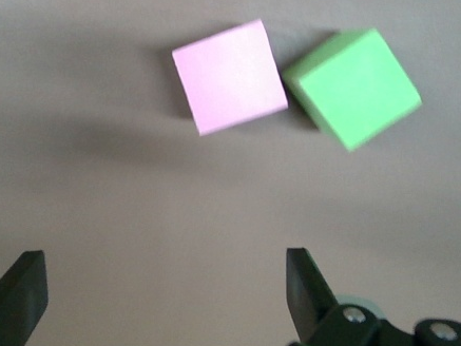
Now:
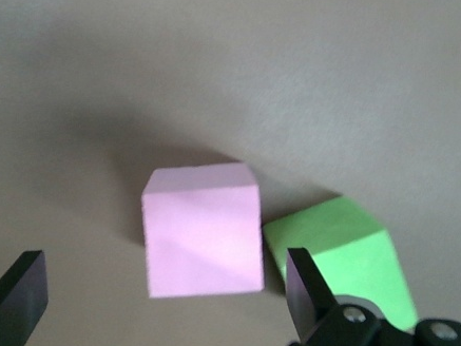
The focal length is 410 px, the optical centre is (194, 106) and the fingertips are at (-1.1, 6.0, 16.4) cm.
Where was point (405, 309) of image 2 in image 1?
[407, 89]
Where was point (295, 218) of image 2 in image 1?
[305, 57]
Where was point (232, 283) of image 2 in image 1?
[262, 104]
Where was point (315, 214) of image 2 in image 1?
[321, 48]
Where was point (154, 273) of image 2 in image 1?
[197, 114]
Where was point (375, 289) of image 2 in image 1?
[377, 81]
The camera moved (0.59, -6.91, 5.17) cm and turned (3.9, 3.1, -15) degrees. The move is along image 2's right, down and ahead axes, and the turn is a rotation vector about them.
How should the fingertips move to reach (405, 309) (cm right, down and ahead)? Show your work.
Same point in image 1: (407, 89)
Lens distortion: small
Corrected for the turn = (407, 89) rotated by (-3.9, -3.1, 15) degrees = (374, 168)
Shift in y = 168 - 309 = -141 px
Pixels from centre = 168 - 106 = 62 px
Depth = (focal length * move down - pixels from centre * move ahead) / shift = (410 * (-6.91) - 62 * 5.17) / (-141) = (-2833.1 - 320.54) / (-141) = -3153.64 / (-141) = 22.4 cm
Right of the camera ≈ 11.7 cm
Down from the camera ≈ 11.3 cm
From the fingertips = (right, down, depth) - fingertips = (11.7, 11.3, 22.4) - (-1.1, 6.0, 16.4) = (12.8, 5.3, 6.0) cm
Between the fingers? no
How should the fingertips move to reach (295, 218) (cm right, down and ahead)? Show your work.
Same point in image 1: (305, 57)
Lens distortion: small
Corrected for the turn = (305, 57) rotated by (-3.9, -3.1, 15) degrees = (287, 112)
Shift in y = 112 - 218 = -106 px
Pixels from centre = 112 - 106 = 6 px
Depth = (focal length * move down - pixels from centre * move ahead) / shift = (410 * (-6.91) - 6 * 5.17) / (-106) = (-2833.1 - 31.02) / (-106) = -2864.12 / (-106) = 27.0 cm
Right of the camera = (x - centre x) * depth / focal length = (295 - 194) * 27.0 / 410 = 6.7 cm
Down from the camera = (y - centre y) * depth / focal length = (218 - 106) * 27.0 / 410 = 7.4 cm
From the fingertips = (right, down, depth) - fingertips = (6.7, 7.4, 27.0) - (-1.1, 6.0, 16.4) = (7.8, 1.4, 10.6) cm
Between the fingers? no
